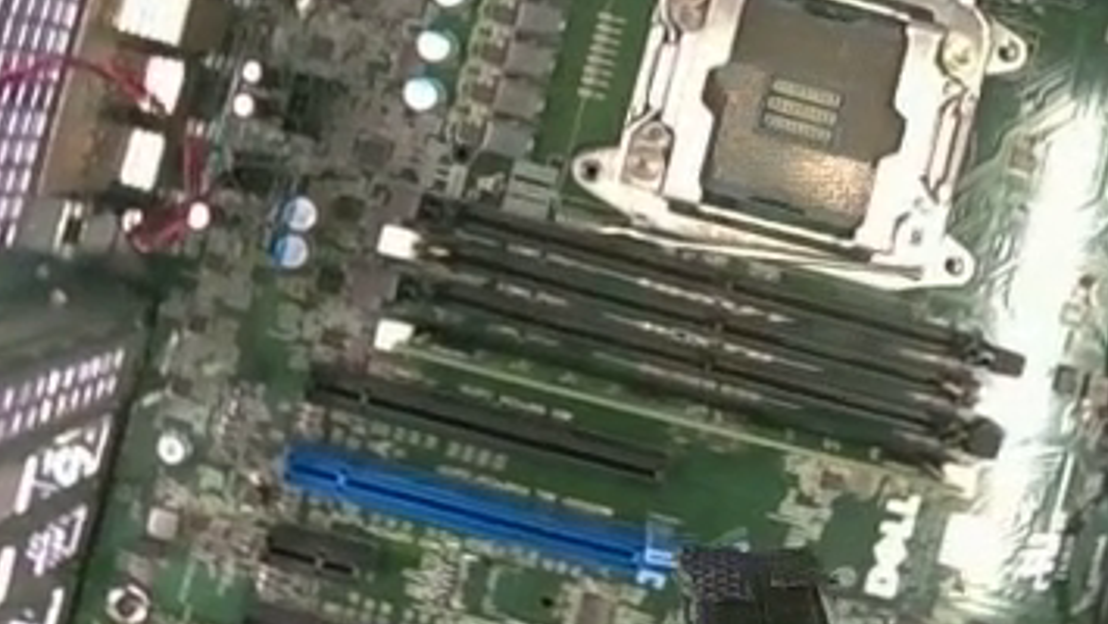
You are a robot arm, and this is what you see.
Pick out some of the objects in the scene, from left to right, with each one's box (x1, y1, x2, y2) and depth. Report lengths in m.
- black RAM slot: [262, 524, 384, 580]; 0.298 m
- blue PCIe slot: [284, 446, 674, 583]; 0.297 m
- black PCIe slot: [309, 378, 668, 484]; 0.300 m
- black PCIe slot: [409, 300, 980, 471]; 0.306 m
- black PCIe slot: [440, 237, 977, 406]; 0.307 m

